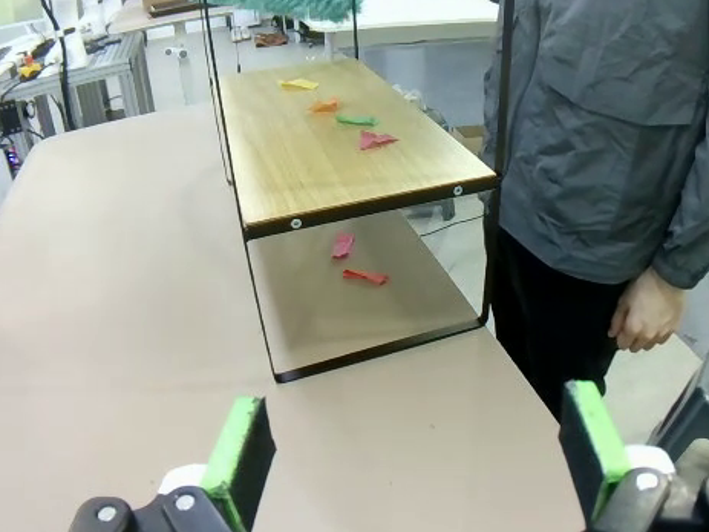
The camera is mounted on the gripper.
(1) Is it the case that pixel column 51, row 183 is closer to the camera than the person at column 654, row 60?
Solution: No.
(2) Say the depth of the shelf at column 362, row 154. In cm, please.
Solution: Around 46.5 centimeters.
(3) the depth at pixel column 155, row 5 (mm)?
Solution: Around 2066 millimeters.
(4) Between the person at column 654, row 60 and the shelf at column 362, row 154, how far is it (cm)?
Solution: Around 30.0 centimeters.
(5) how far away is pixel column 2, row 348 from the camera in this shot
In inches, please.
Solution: Around 20.5 inches.
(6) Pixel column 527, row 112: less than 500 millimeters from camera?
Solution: No.
